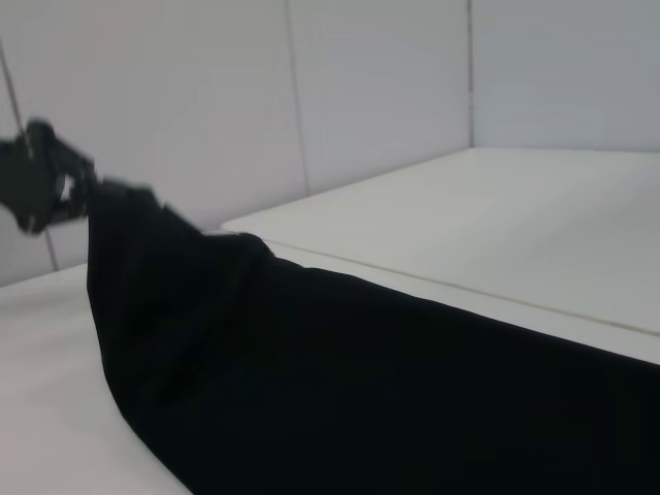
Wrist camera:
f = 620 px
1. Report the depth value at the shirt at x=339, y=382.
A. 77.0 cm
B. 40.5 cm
B
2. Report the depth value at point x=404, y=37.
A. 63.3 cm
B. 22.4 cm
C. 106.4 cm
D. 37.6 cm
C
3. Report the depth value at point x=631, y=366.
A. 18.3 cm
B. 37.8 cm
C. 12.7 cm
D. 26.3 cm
B
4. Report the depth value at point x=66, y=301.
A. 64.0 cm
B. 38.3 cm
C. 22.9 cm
A
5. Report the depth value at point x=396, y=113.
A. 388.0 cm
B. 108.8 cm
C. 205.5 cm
B
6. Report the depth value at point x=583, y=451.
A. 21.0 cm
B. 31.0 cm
B
